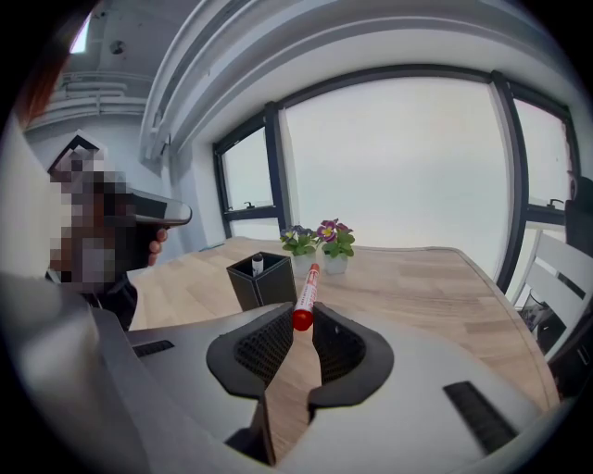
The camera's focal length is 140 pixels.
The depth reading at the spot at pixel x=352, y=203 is 87 cm.
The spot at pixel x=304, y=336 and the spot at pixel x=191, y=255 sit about 83 cm from each other.
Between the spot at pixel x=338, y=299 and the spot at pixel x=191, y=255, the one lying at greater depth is the spot at pixel x=191, y=255.
